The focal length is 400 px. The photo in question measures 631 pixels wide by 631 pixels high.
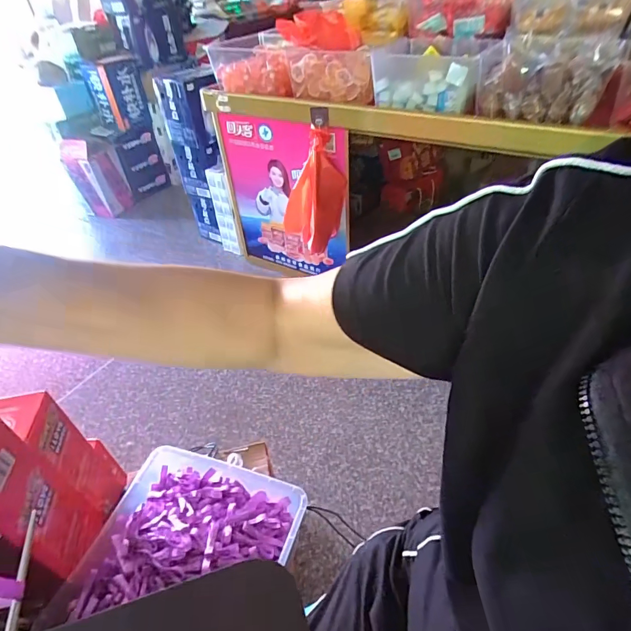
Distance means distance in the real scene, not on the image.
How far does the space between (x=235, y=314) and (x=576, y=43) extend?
4.700ft

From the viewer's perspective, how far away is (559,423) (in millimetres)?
195

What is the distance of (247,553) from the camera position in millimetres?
592

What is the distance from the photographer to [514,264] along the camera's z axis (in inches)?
7.54

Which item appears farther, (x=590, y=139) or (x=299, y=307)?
(x=590, y=139)

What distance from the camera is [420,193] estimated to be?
2.02 m

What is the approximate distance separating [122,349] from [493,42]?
4.738ft

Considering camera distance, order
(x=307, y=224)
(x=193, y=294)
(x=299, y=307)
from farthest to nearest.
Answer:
(x=307, y=224) → (x=299, y=307) → (x=193, y=294)

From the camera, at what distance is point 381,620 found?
0.41 metres

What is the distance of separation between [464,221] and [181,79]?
1856mm

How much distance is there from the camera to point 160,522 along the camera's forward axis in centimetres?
61.9

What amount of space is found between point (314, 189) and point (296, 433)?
2.709ft

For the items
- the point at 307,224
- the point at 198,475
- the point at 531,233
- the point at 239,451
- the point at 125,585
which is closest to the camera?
the point at 531,233

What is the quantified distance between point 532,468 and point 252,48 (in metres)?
1.66

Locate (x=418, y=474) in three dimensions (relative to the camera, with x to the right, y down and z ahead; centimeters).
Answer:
(28.2, 43.4, 109.0)

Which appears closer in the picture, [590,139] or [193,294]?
[193,294]

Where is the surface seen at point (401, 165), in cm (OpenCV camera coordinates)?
(42.9, -75.1, 199.5)

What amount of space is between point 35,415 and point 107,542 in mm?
225

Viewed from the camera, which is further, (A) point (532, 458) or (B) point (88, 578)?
(B) point (88, 578)

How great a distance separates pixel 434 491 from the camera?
1045 mm

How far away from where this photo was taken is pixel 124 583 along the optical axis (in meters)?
0.56

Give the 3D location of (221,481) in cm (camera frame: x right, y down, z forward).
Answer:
(-16.6, 29.3, 70.2)

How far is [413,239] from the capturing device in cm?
24.5
